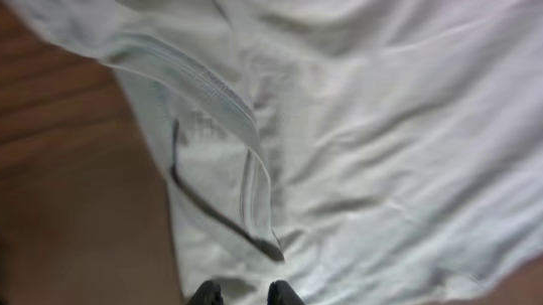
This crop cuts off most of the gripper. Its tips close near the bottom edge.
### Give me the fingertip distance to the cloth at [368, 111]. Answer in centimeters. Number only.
14.9

